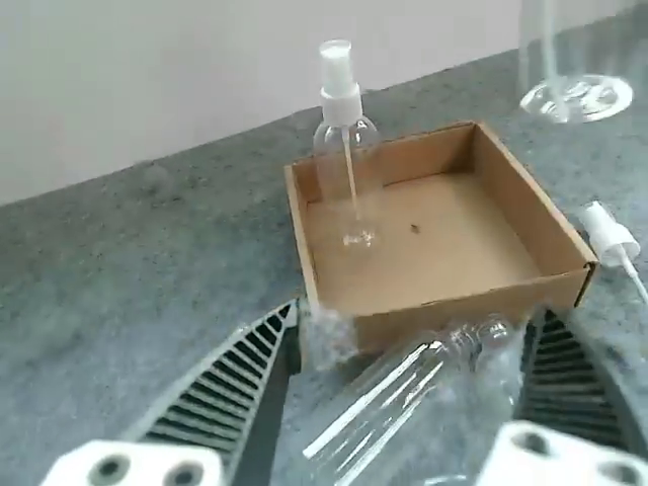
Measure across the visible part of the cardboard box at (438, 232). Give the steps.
Real span ≈ 15.5 cm
Opposite edges: (300, 264), (555, 206)
Apparent span = sqrt((555 - 300)^2 + (264 - 206)^2) = 262 px
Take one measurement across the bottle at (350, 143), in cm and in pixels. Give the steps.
Real span ≈ 4.0 cm
Opposite edges: (314, 145), (378, 142)
Apparent span = sqrt((378 - 314)^2 + (145 - 142)^2) = 64 px
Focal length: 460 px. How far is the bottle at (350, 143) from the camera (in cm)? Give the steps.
Distance from the camera = focal length * real span / apparent span = 460 * 4.0 / 64 = 28.8 cm
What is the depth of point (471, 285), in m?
0.291
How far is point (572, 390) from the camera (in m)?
0.088
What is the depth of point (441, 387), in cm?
24.7
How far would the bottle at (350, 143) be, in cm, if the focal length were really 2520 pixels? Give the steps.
Distance from the camera = focal length * real span / apparent span = 2520 * 4.0 / 64 = 157.5 cm
